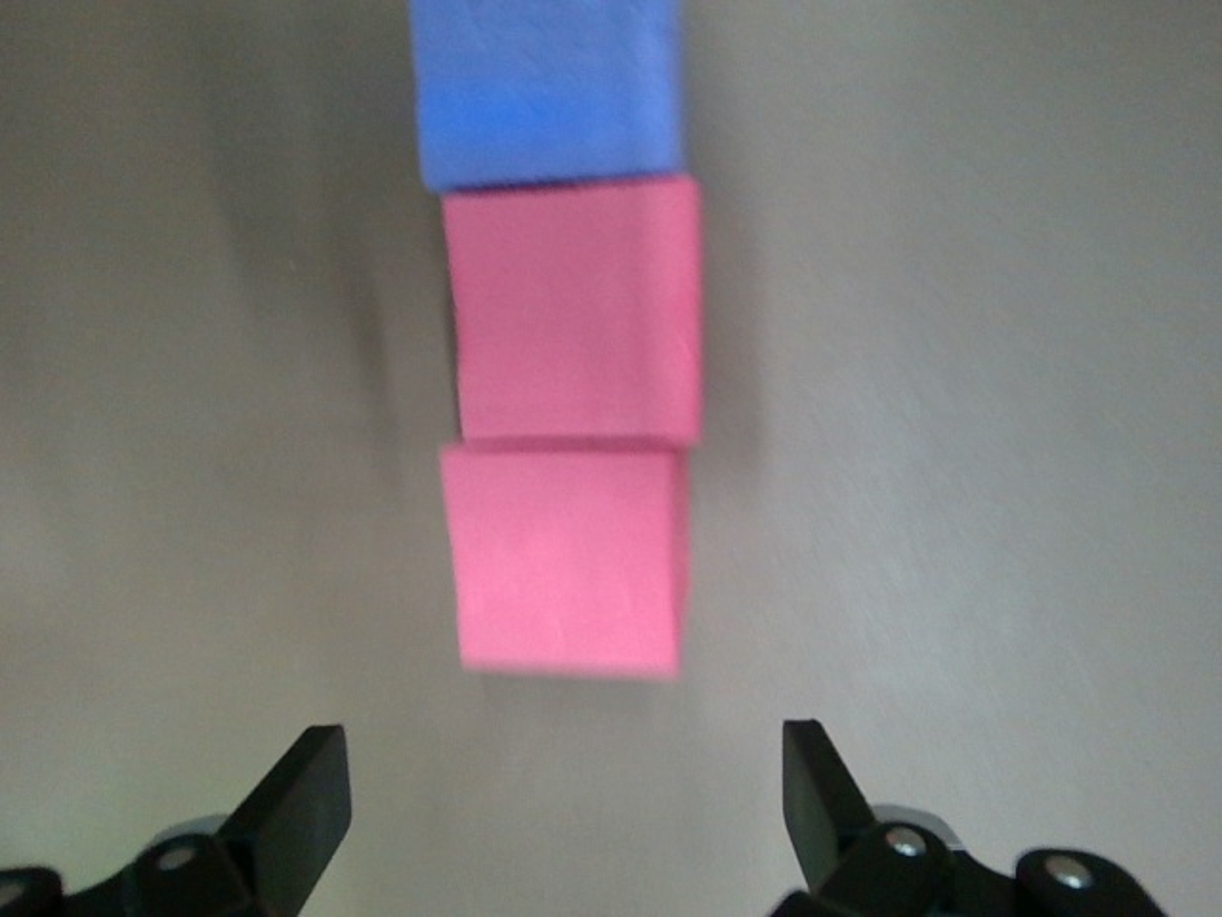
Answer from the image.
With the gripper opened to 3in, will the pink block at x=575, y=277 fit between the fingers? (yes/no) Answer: yes
